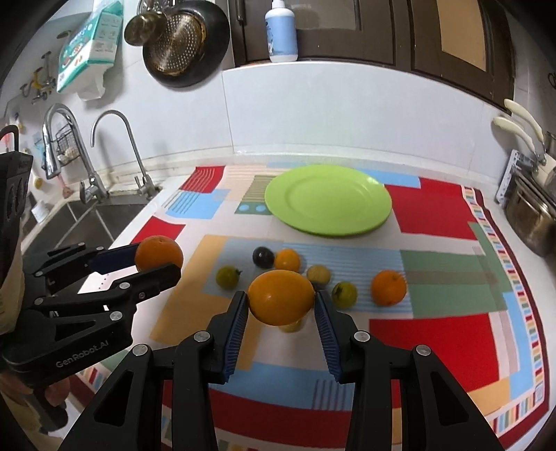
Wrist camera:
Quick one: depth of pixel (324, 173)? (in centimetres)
41.4 centimeters.
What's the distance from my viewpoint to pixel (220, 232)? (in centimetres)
32.3 centimeters.
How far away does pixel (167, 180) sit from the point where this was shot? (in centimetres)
50.7 centimeters.
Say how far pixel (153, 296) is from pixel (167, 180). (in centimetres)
49.5 centimeters.
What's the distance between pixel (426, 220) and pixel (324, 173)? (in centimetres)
21.9 centimeters.
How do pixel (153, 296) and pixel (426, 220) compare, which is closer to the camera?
Pixel (153, 296).
